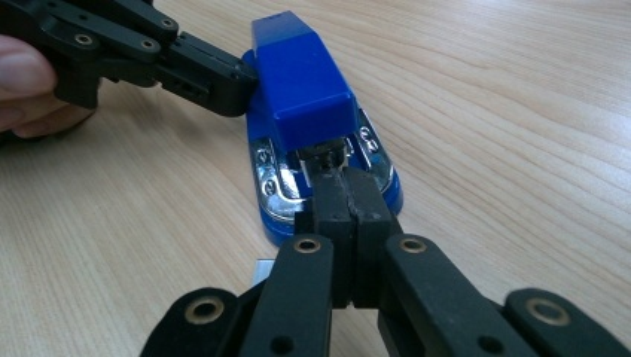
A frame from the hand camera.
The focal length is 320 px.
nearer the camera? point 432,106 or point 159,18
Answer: Point 159,18.
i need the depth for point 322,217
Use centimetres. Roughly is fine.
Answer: ~8cm.
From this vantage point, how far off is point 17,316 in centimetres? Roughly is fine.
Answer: ~13cm.
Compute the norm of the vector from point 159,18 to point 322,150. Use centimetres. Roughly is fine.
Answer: ~11cm.
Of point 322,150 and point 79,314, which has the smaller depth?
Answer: Point 322,150.
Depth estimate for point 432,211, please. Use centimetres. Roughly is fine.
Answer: ~13cm.
